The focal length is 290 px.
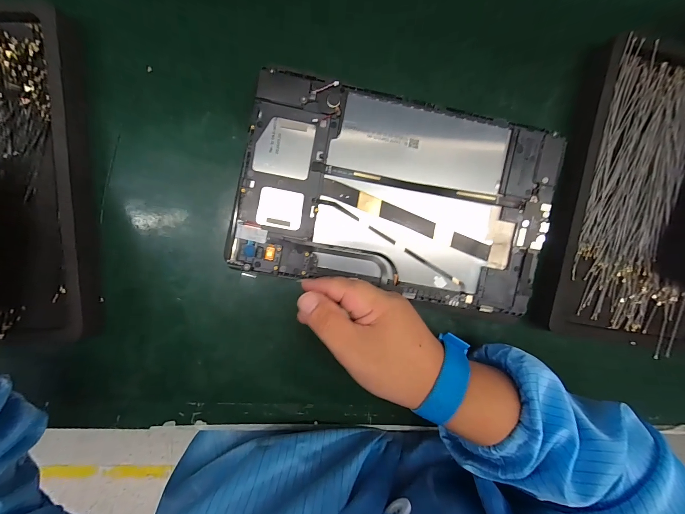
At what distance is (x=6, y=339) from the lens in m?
0.22

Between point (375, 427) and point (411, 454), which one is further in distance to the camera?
point (375, 427)

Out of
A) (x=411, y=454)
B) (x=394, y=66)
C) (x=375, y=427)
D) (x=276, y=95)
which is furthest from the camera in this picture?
(x=394, y=66)

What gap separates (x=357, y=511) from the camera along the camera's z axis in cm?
18.1

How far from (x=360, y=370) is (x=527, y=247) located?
0.17 meters

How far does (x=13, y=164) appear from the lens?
0.695 feet

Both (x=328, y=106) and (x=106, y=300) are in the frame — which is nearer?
(x=328, y=106)

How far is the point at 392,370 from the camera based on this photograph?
18.4 centimetres

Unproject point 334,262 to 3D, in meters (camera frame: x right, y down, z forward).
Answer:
(-0.006, 0.004, 0.230)

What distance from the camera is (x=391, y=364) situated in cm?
18.4

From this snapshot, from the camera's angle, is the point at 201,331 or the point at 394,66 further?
the point at 394,66

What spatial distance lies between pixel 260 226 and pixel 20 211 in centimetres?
17.4

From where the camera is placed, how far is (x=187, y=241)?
244mm

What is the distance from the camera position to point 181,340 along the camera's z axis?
248 mm

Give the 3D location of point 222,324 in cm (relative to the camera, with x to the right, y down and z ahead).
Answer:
(-10.4, 5.8, 25.3)

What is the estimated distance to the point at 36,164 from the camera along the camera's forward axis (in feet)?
0.71

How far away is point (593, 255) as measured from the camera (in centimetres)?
25.4

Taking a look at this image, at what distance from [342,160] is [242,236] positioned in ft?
0.31

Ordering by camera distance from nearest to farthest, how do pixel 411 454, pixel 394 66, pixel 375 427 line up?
pixel 411 454
pixel 375 427
pixel 394 66

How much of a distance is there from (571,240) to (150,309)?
360mm

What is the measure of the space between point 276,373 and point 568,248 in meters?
0.27

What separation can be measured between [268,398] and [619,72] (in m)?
0.41

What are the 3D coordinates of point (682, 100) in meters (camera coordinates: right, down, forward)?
(0.285, -0.131, 0.245)
